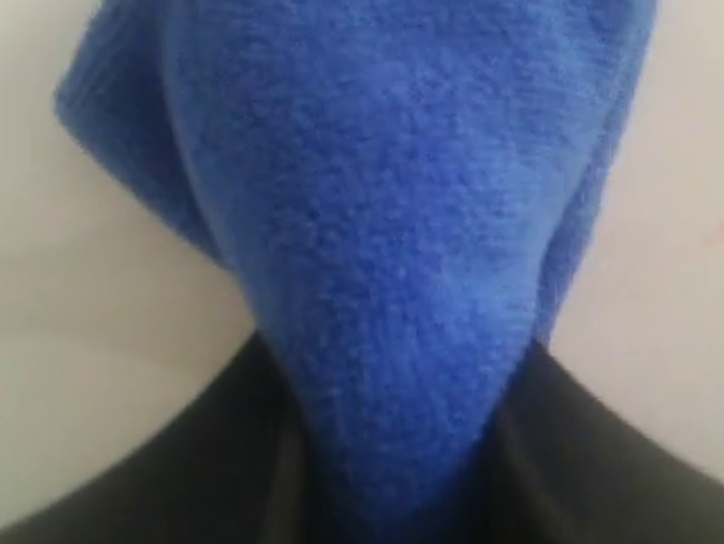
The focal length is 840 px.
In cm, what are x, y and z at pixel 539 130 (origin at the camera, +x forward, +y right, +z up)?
(8.8, 1.9, 1.5)

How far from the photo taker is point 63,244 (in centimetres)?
13.0

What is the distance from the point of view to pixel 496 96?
0.277 feet

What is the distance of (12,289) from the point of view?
5.13 inches

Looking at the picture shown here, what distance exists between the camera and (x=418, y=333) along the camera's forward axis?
84 mm

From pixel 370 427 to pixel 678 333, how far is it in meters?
0.072

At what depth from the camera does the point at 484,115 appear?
0.276 ft

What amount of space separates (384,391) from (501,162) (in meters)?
0.026

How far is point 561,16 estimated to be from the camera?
88 millimetres

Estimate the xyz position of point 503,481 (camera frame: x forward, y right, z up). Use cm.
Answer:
(8.0, 1.3, -1.9)

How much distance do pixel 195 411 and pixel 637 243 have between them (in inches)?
3.11

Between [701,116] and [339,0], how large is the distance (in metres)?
0.074

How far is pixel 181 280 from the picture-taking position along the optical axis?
132 millimetres

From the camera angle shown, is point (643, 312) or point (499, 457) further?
point (643, 312)

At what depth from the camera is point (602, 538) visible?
6.1 cm

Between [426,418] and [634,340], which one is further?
[634,340]

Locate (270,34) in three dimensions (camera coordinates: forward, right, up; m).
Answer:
(0.080, -0.009, 0.023)

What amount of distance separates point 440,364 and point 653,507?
25 mm

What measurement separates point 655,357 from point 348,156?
0.259ft

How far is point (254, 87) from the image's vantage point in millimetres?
81
